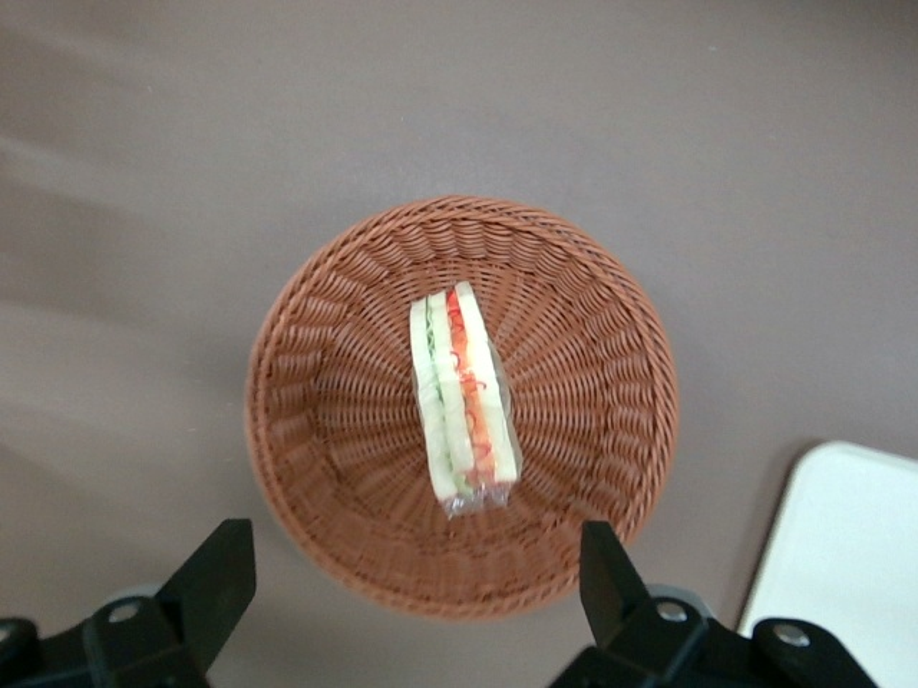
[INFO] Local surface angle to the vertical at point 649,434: 23 deg
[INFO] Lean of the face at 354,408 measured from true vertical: 85 deg
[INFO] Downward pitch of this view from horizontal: 85 deg
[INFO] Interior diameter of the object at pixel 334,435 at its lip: 0.27 meters
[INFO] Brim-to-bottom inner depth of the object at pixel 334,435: 0.05 meters
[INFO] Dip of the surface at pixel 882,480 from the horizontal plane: 1 deg
